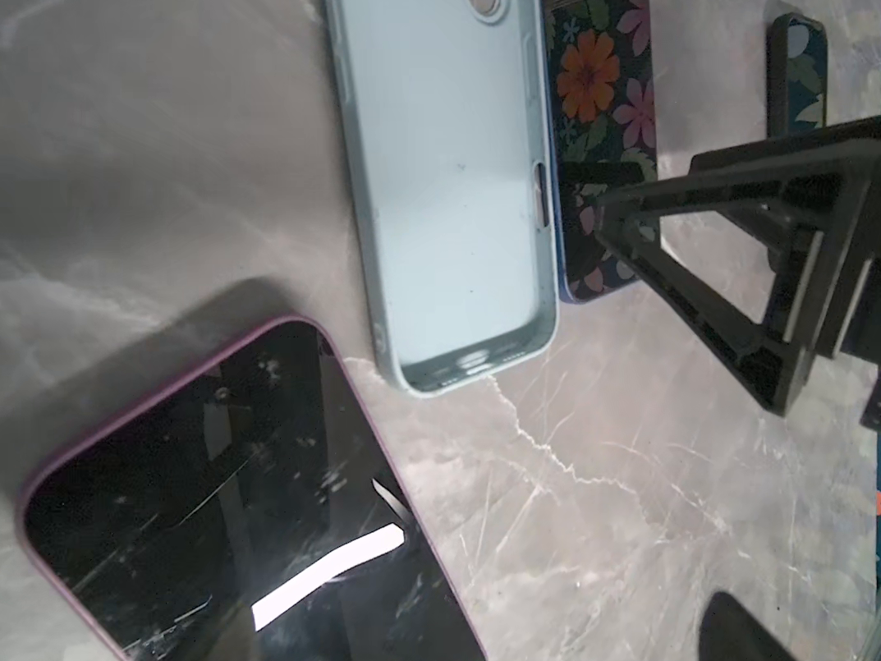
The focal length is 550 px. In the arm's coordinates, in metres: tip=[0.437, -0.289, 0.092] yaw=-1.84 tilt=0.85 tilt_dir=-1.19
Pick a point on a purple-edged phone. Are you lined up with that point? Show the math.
Purple-edged phone: at (238, 520)
Where the gripper would land if lowered straight down: (308, 522)
Error right in the picture ~ -0.018 m
Error up in the picture ~ 0.004 m
Picture right, in the arm's axes = (cos(yaw), sin(yaw)) = (cos(-1.84), sin(-1.84)) = (-0.266, -0.964)
Picture up, in the arm's axes = (-sin(yaw), cos(yaw)) = (0.964, -0.266)
Move = error right * picture right + error up * picture up = -0.018 * (-0.266, -0.964) + 0.004 * (0.964, -0.266) = (0.009, 0.016) m
Target = tip + move = (0.437, -0.289) + (0.009, 0.016) = (0.446, -0.273) m
Length of the move = sqrt(0.009**2 + 0.016**2) = 0.018 m
Lined up (within 0.02 m)? 0.018 < 0.02, so yes
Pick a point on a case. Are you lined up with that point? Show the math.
Case: at (444, 112)
Where the gripper would land if lowered straight down: (308, 522)
Error right in the picture ~ 0.046 m
Error up in the picture ~ 0.110 m
Picture right, in the arm's axes = (cos(yaw), sin(yaw)) = (cos(-1.84), sin(-1.84)) = (-0.266, -0.964)
Picture up, in the arm's axes = (-sin(yaw), cos(yaw)) = (0.964, -0.266)
Move = error right * picture right + error up * picture up = 0.046 * (-0.266, -0.964) + 0.110 * (0.964, -0.266) = (0.094, -0.074) m
Target = tip + move = (0.437, -0.289) + (0.094, -0.074) = (0.531, -0.363) m
Length of the move = sqrt(0.094**2 + (-0.074)**2) = 0.120 m
Lined up (within 0.02 m)? 0.120 >= 0.02, so no
